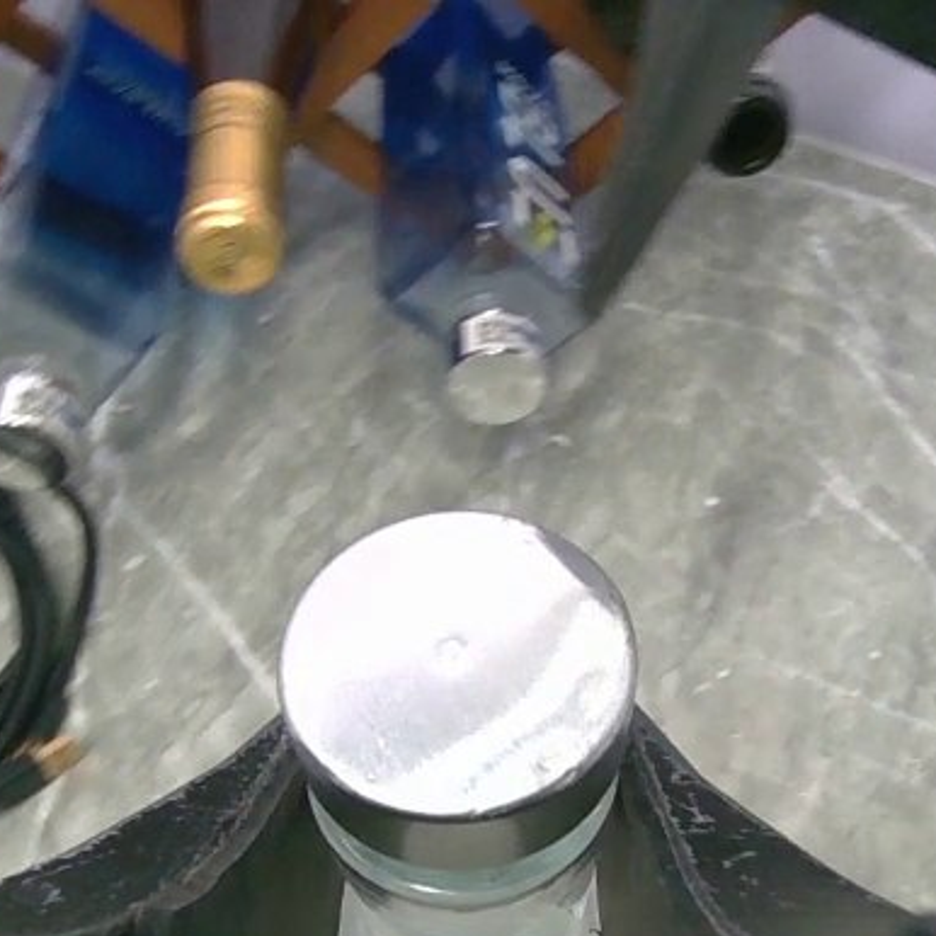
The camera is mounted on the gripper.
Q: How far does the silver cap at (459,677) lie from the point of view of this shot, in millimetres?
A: 94 millimetres.
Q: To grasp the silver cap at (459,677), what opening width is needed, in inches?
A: 1.2 inches.
